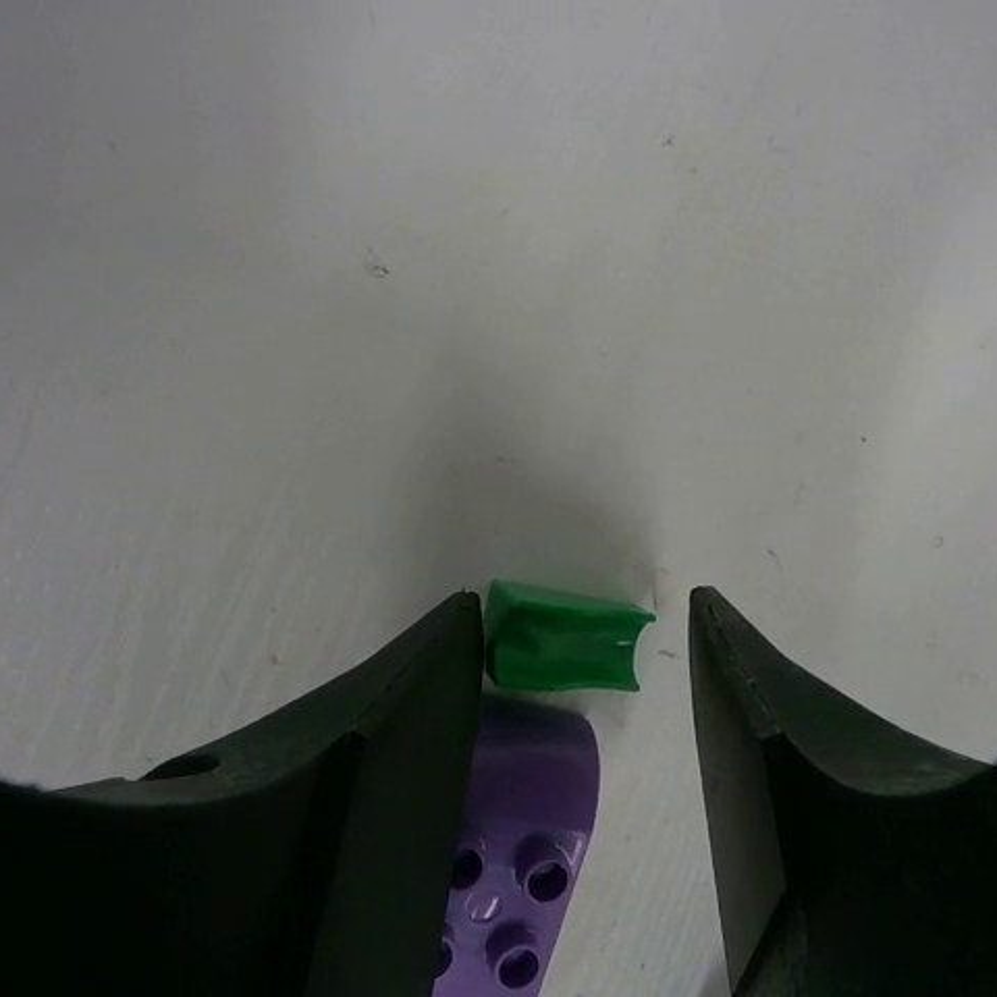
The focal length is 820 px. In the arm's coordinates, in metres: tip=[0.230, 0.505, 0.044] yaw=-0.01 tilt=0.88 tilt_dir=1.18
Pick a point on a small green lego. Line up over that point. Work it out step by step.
Small green lego: pixel (559, 642)
Going straight down, the gripper lands at: (581, 608)
Gap right in the image: about -0.004 m
Gap up in the image: about -0.005 m
Image right, in the arm's axes = (cos(yaw), sin(yaw)) = (cos(-0.01), sin(-0.01)) = (1.000, -0.010)
Image up, in the arm's axes = (-sin(yaw), cos(yaw)) = (0.010, 1.000)
Move = gap right * image right + gap up * image up = -0.004 * (1.000, -0.010) + (-0.005) * (0.010, 1.000) = (-0.004, -0.005) m
New position = tip + move = (0.230, 0.505) + (-0.004, -0.005) = (0.226, 0.500) m
Distance to move = sqrt((-0.004)^2 + (-0.005)^2) = 0.006 m
Lined up already (within 0.02 m)? 0.006 < 0.02, so yes
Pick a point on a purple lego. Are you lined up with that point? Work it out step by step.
Purple lego: pixel (530, 833)
Going straight down, the gripper lands at: (581, 608)
Gap right in the image: about -0.013 m
Gap up in the image: about -0.038 m
Image right, in the arm's axes = (cos(yaw), sin(yaw)) = (cos(-0.01), sin(-0.01)) = (1.000, -0.010)
Image up, in the arm's axes = (-sin(yaw), cos(yaw)) = (0.010, 1.000)
Move = gap right * image right + gap up * image up = -0.013 * (1.000, -0.010) + (-0.038) * (0.010, 1.000) = (-0.013, -0.038) m
New position = tip + move = (0.230, 0.505) + (-0.013, -0.038) = (0.217, 0.467) m
Distance to move = sqrt((-0.013)^2 + (-0.038)^2) = 0.040 m
Lined up (within 0.02 m)? 0.040 >= 0.02, so no
